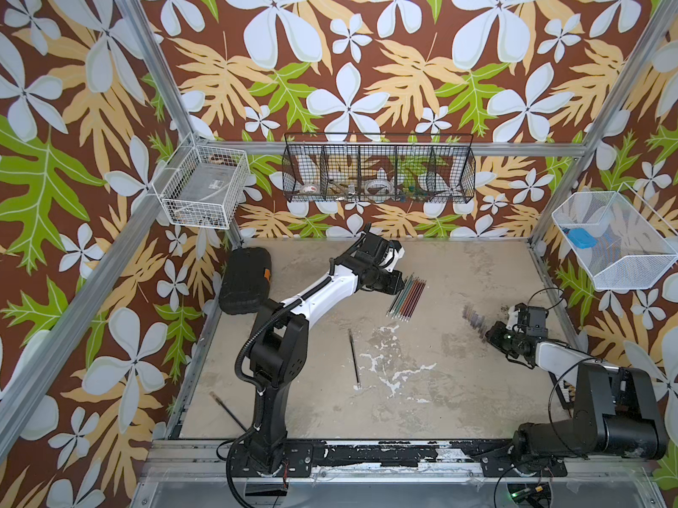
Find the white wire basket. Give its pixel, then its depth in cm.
(195, 197), 83.0 cm
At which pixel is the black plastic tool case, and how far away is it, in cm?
(245, 283), 101.9 cm
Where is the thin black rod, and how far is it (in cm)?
(220, 402), 84.1 cm
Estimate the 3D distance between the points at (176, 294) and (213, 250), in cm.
25.3
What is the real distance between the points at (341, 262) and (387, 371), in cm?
39.2
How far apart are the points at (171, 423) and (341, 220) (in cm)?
83.0
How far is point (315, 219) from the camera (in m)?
1.204
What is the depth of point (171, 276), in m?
0.860
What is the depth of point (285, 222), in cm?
121.1
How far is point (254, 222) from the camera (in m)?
1.206
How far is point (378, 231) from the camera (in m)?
1.244
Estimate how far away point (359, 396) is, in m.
0.857
